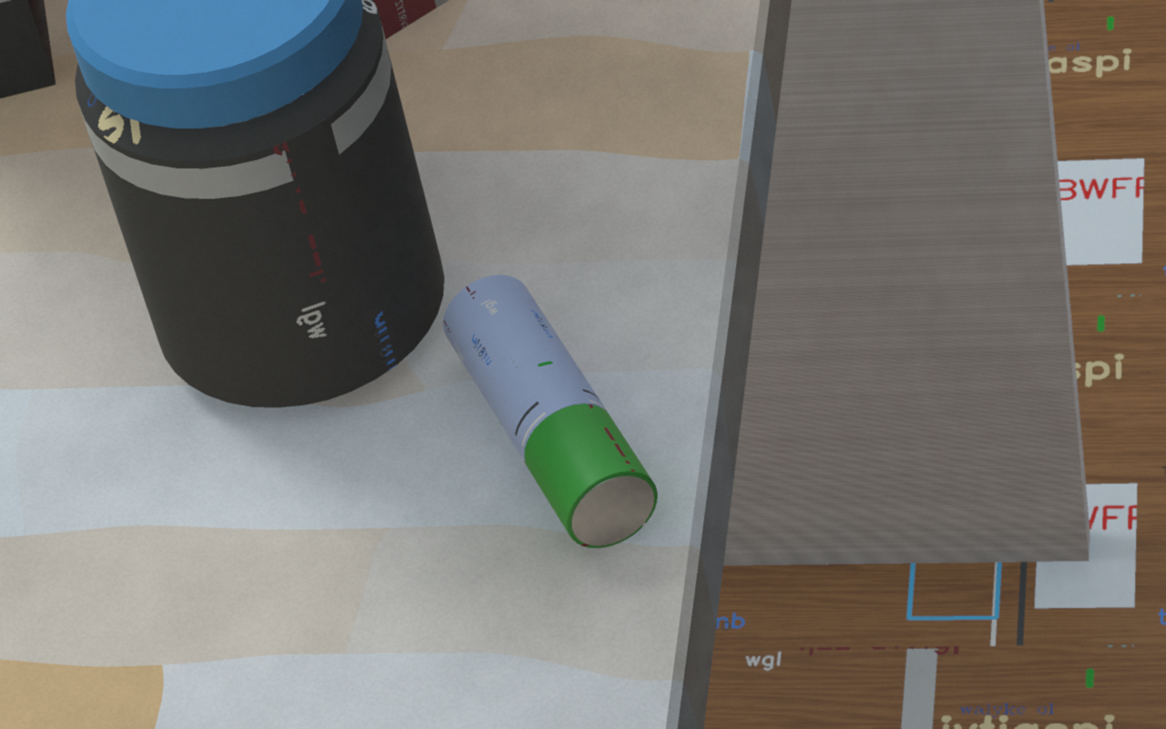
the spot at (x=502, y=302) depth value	82.0 cm
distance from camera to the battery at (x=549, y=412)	79.5 cm
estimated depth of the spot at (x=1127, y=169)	217.0 cm
